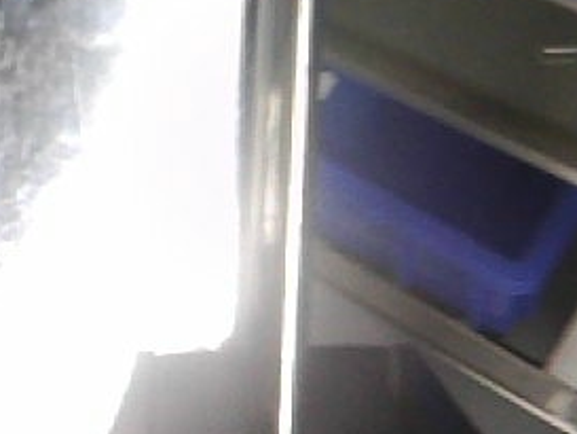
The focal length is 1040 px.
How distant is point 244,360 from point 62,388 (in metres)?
0.05

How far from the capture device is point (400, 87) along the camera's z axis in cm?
43.5

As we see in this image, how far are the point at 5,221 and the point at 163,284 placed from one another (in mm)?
24

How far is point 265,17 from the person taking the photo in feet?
0.51

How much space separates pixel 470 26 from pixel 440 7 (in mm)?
13

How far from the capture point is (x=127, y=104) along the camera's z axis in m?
0.15

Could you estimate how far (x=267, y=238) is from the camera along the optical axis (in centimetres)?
13.5

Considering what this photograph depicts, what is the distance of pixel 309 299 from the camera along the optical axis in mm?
123

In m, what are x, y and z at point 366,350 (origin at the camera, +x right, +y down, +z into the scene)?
(0.008, 0.014, 0.112)

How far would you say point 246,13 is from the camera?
15.7cm

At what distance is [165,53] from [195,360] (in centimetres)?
5.7

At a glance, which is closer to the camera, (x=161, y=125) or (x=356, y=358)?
(x=356, y=358)

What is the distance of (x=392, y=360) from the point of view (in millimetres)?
108

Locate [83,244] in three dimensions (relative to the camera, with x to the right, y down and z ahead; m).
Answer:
(-0.029, 0.004, 0.145)

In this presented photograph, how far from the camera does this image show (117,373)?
15.2cm

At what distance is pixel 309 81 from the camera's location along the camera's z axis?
0.438 ft

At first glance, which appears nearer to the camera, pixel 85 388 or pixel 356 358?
pixel 356 358

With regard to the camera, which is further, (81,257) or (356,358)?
(81,257)

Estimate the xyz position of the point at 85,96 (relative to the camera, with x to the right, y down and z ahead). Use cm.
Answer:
(-2.9, -1.7, 14.6)

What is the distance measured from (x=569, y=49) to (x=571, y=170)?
0.229 feet

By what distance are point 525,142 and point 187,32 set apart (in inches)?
11.31
